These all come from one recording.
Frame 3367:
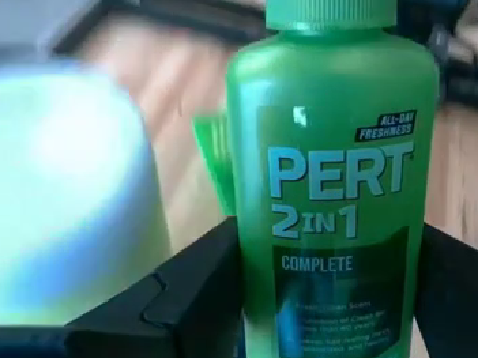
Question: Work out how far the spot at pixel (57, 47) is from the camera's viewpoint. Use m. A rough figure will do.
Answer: 0.51

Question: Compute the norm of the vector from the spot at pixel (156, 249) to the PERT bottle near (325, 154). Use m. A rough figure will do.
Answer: 0.16

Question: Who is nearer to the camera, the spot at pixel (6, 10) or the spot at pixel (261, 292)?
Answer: spot at pixel (261, 292)

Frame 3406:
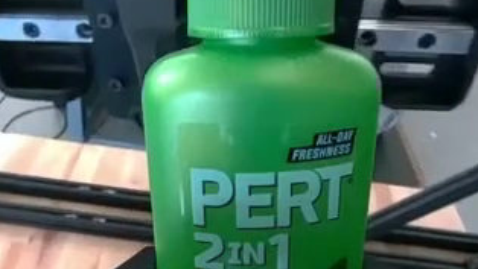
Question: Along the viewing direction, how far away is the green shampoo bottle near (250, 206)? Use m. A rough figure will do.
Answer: 0.07

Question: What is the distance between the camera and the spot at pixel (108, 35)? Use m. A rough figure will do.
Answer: 0.17

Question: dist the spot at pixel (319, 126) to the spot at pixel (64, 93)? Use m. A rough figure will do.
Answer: 0.15

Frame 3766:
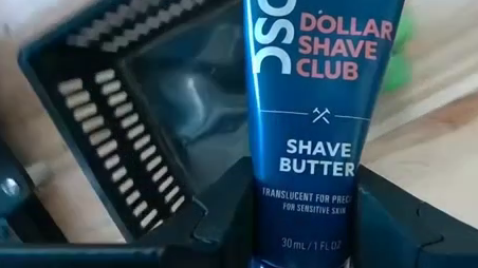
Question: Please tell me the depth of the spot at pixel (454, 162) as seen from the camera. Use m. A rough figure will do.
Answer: 0.19

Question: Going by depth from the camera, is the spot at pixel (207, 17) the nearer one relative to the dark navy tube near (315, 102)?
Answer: No.

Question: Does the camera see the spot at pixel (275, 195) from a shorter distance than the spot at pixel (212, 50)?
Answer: Yes.

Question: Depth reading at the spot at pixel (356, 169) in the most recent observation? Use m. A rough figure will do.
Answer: 0.08

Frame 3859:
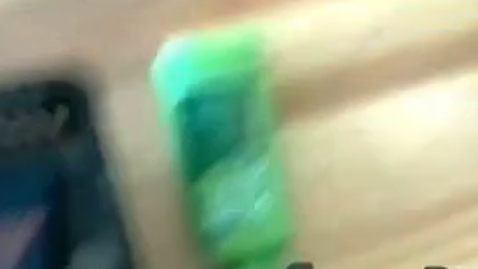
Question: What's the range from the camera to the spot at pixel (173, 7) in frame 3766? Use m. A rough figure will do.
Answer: 0.16

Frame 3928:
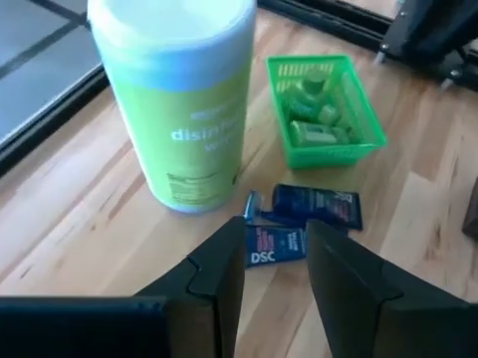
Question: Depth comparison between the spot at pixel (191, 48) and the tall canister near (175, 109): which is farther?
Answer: tall canister near (175, 109)

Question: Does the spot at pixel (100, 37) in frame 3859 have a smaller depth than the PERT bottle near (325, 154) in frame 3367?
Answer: No.

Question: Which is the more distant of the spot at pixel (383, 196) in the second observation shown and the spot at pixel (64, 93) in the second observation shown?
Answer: spot at pixel (383, 196) in the second observation shown

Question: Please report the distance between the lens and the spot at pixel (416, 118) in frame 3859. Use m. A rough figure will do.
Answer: 0.23

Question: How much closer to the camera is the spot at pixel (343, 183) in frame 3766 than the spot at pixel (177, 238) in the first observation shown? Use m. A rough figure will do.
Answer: 0.32

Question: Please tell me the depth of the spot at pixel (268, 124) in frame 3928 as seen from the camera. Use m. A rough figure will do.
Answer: 0.43

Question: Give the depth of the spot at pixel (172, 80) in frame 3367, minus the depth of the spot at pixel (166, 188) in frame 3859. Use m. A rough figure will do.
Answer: 0.29

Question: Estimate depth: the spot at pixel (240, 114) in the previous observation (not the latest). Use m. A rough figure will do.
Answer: 0.21

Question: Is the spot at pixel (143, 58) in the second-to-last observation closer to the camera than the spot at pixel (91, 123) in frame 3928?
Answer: Yes.

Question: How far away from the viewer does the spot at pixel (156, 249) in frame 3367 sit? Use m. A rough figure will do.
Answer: 0.22

